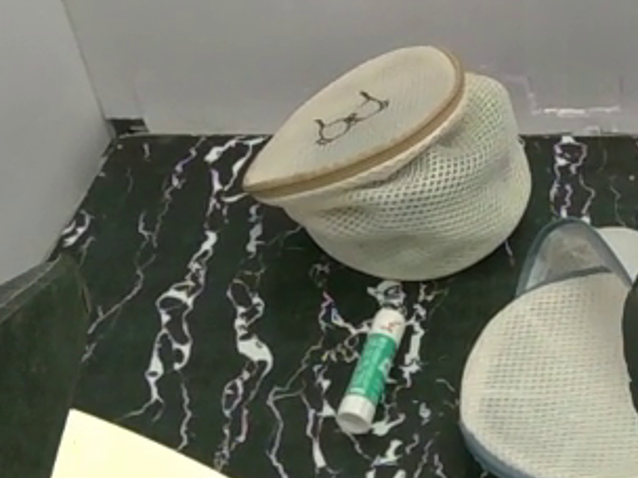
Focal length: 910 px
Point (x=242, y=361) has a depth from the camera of 0.571 metres.
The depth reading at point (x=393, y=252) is 0.581 metres.
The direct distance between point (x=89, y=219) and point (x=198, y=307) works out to 0.145 metres.
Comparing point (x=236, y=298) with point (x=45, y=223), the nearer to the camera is point (x=236, y=298).
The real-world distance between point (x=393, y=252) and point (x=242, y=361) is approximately 0.116 metres.
